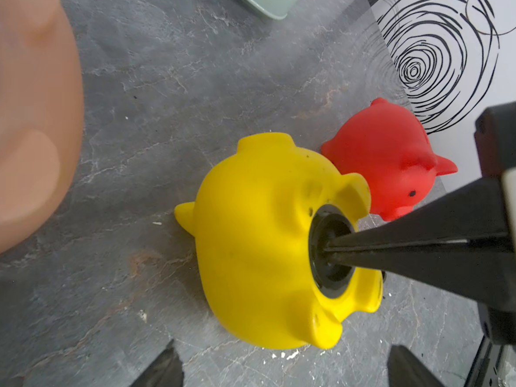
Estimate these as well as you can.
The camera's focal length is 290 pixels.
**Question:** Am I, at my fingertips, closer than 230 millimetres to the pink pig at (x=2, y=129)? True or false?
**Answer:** true

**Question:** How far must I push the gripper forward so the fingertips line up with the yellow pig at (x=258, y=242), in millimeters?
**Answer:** approx. 49 millimetres

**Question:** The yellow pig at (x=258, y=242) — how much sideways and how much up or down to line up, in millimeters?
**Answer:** left 12 millimetres, then up 6 millimetres

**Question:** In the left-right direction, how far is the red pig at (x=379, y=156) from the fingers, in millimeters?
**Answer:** right 95 millimetres

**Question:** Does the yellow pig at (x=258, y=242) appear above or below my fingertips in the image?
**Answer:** above

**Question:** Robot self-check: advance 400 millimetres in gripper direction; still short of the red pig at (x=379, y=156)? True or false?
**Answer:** false

